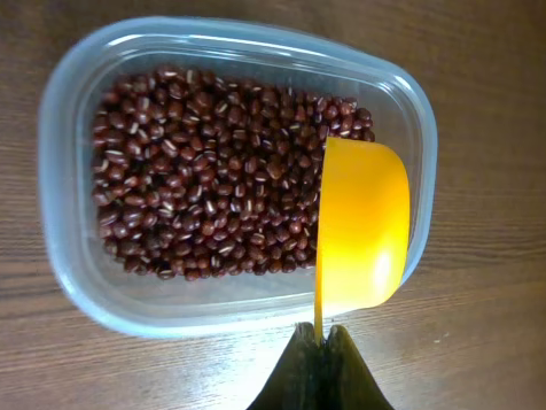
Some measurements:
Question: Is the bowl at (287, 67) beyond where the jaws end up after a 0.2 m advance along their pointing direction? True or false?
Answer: False

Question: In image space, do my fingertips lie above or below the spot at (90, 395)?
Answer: Above

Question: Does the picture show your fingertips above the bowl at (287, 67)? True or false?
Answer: False

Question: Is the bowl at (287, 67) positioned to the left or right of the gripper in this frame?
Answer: Left

